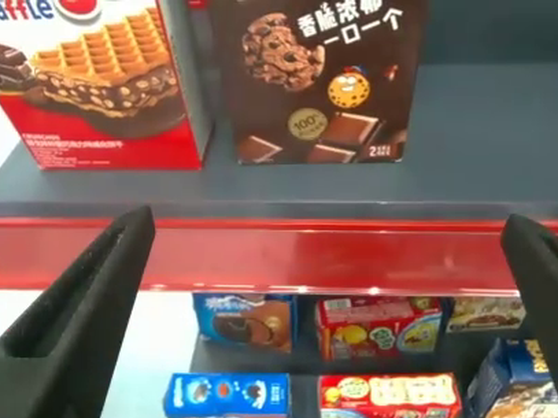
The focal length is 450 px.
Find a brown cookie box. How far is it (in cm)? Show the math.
Position in the image: (318, 82)
Edges: (220, 82), (414, 82)
Size in pixels = 414 − 220 = 194 px
Actual size ≈ 8.5 cm
Depth = focal length × actual size / size in pixels = 450 × 8.5 / 194 = 19.7 cm
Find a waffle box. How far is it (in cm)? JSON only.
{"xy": [88, 82], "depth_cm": 19.1}
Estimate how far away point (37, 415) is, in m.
0.069
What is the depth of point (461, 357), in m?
0.540
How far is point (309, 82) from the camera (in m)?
0.196
